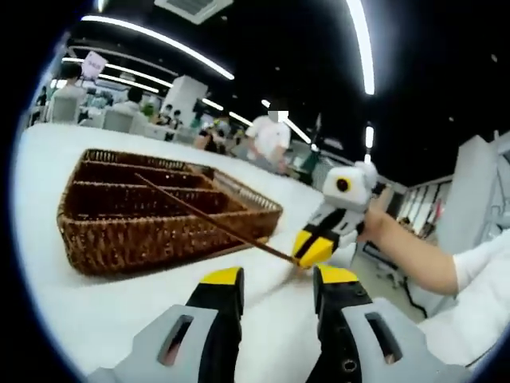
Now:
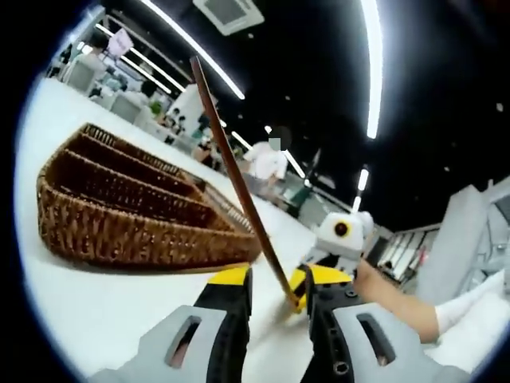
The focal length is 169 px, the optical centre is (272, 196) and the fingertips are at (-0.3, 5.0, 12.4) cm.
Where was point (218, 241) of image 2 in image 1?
[234, 222]
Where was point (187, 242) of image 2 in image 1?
[206, 230]
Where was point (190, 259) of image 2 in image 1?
[211, 244]
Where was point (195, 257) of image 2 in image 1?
[215, 241]
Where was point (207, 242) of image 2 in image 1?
[224, 225]
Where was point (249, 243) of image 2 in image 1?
[263, 218]
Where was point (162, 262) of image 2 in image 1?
[187, 253]
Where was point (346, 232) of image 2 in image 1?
[347, 187]
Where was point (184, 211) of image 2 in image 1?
[197, 202]
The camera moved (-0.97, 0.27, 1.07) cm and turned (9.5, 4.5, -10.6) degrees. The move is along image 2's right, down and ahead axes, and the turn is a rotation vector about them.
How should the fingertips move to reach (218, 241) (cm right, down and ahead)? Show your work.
In image 1: (234, 222)
Lens distortion: small
With the camera's turn undone = (234, 222) rotated by (-9.5, -4.5, 10.6) degrees = (211, 243)
Disparity in x = 211 - 218 = -7 px, too small to triangulate
Depth ≈ 18.6 cm
Right of the camera ≈ -6.2 cm
Down from the camera ≈ 5.2 cm
From the fingertips = (right, down, depth) - fingertips = (-6.2, 5.2, 18.6) - (-0.3, 5.0, 12.4) = (-5.9, 0.2, 6.2) cm
Would closing now pinch that exact spot? no
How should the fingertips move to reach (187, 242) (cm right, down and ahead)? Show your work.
In image 1: (206, 230)
Lens distortion: too large to triangulate
Depth ≈ 14.7 cm
Right of the camera ≈ -8.3 cm
Down from the camera ≈ 4.5 cm
From the fingertips = (right, down, depth) - fingertips = (-8.3, 4.5, 14.7) - (-0.3, 5.0, 12.4) = (-8.0, -0.5, 2.3) cm
Would closing now pinch that exact spot? no
